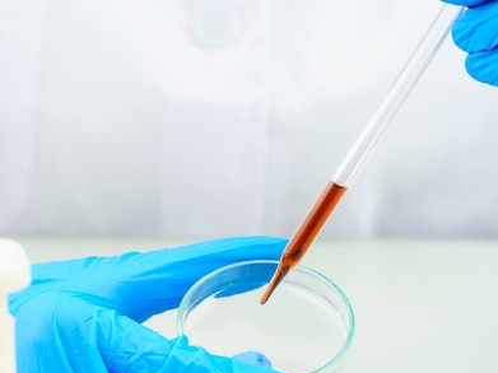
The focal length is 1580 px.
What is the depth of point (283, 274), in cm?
64.2
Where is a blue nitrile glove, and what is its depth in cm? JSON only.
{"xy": [136, 367], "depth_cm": 59.0}
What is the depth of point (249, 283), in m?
0.65
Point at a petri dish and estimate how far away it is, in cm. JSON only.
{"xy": [274, 323], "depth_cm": 66.8}
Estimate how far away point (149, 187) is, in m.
0.86
